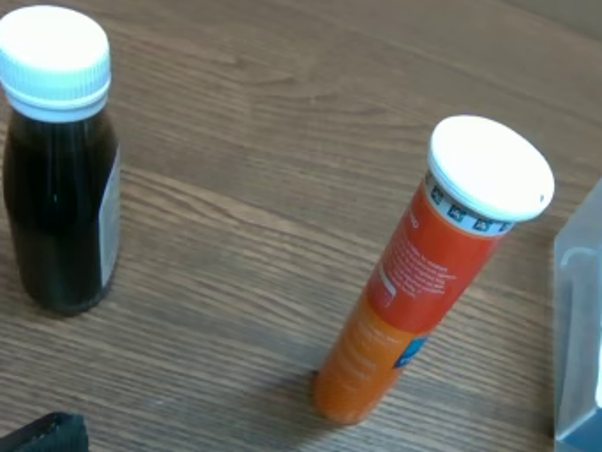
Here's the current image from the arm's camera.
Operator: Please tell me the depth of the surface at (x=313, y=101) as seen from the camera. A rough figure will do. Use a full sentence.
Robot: The camera's distance to the surface at (x=313, y=101) comes out to 37 cm.
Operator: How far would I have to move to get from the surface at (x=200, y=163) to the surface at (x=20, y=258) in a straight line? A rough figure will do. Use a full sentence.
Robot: Between the surface at (x=200, y=163) and the surface at (x=20, y=258), the distance is 11 cm.
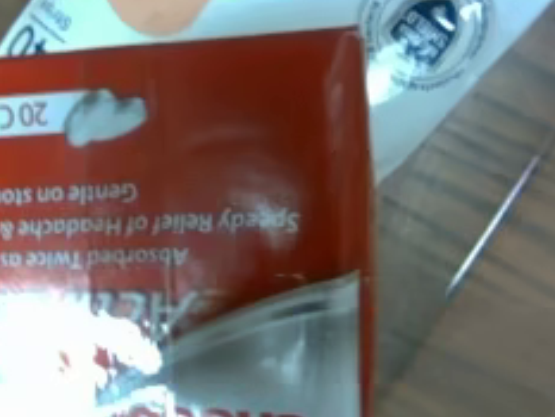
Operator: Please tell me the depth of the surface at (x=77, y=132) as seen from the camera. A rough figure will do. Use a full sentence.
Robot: The camera's distance to the surface at (x=77, y=132) comes out to 11 cm.
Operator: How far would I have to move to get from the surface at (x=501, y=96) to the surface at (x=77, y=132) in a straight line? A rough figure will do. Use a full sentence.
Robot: Between the surface at (x=501, y=96) and the surface at (x=77, y=132), the distance is 11 cm.
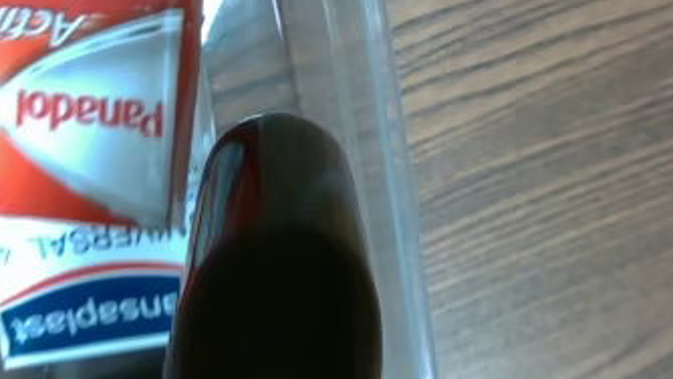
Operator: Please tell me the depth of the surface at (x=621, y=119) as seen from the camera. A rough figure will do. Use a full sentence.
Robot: The camera's distance to the surface at (x=621, y=119) comes out to 26 cm.
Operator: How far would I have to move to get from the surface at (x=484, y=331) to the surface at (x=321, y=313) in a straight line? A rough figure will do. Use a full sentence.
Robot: Between the surface at (x=484, y=331) and the surface at (x=321, y=313), the distance is 19 cm.
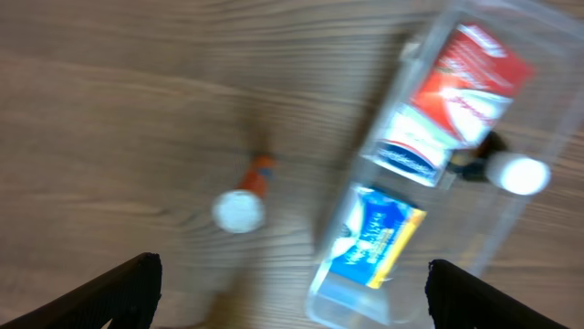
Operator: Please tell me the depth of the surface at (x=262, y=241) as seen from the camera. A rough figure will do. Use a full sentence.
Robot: The camera's distance to the surface at (x=262, y=241) comes out to 38 cm.
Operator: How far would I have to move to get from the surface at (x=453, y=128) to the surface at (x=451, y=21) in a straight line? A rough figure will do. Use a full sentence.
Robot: Between the surface at (x=453, y=128) and the surface at (x=451, y=21), the distance is 13 cm.
